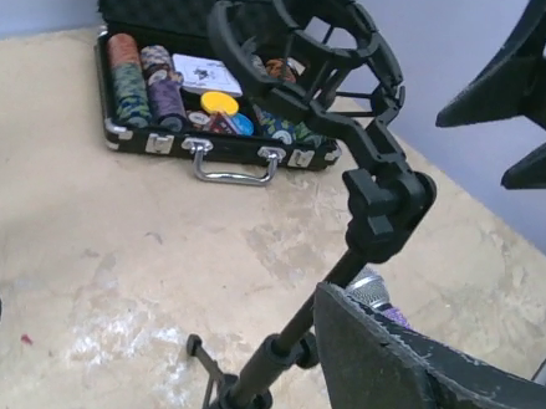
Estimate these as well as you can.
The depth of pixel (212, 250) is 547 mm.
The estimated distance from pixel (457, 82) to pixel (212, 250) is 474 mm.
Between pixel (214, 213) and pixel (92, 41), the greater distance from the camera belongs to pixel (92, 41).
